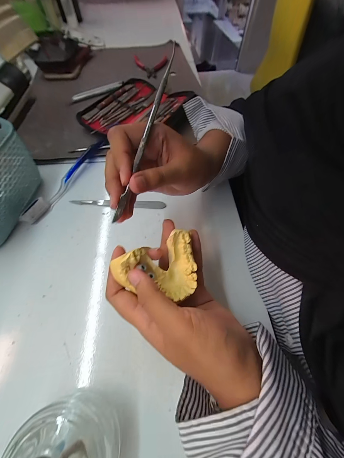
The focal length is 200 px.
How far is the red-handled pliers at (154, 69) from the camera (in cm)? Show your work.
Edge pixels: (134, 61), (168, 61)
True size across the line of sight ≈ 9.3 cm
Size in the image = 168 − 134 = 34 px
Distance from the camera = focal length × true size ÷ size in the image = 200 × 9.3 ÷ 34 = 54.7 cm
